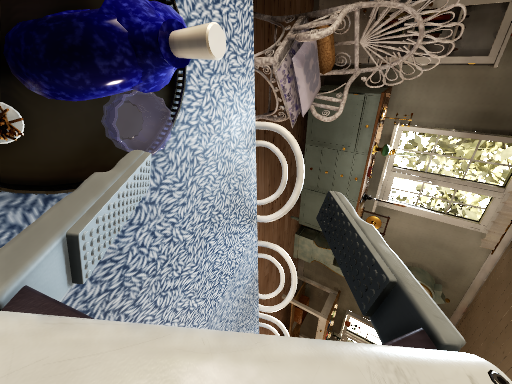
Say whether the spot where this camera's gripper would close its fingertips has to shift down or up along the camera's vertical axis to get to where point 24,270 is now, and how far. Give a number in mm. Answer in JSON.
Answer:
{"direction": "down", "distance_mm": 20}

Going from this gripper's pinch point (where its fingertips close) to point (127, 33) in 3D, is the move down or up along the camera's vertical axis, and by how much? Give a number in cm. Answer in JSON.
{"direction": "up", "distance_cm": 14.1}

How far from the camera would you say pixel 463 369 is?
50mm

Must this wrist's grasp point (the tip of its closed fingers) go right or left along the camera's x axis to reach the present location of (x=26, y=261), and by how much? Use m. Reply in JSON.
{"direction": "left", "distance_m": 0.047}

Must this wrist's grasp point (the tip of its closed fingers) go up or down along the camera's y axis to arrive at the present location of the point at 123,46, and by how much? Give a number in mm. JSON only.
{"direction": "up", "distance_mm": 129}

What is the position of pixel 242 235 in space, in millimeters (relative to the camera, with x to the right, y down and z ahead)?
(-45, 144, 805)

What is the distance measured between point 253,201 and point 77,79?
0.62m

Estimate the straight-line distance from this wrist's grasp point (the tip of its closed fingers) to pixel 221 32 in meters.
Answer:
0.15

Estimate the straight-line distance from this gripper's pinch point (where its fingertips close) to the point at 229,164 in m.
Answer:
0.51

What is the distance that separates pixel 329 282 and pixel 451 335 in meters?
4.53

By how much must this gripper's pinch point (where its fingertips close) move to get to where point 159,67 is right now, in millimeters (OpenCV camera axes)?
(-86, -120, 92)

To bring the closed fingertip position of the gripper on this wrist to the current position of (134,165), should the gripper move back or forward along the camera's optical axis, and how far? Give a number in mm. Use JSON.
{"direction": "back", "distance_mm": 31}

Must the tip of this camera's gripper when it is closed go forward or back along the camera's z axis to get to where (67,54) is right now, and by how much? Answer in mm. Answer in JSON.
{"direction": "forward", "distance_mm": 60}

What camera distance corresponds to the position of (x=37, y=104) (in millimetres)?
290

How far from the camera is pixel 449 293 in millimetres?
3103

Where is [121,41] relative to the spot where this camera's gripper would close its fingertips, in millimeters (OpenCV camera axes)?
(-112, -133, 71)

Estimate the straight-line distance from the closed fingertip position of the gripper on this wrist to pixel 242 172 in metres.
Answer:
0.56

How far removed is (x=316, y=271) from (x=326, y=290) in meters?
0.34

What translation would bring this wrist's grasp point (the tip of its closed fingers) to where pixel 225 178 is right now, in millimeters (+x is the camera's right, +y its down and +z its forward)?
(-73, -34, 500)

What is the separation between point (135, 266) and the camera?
475 mm
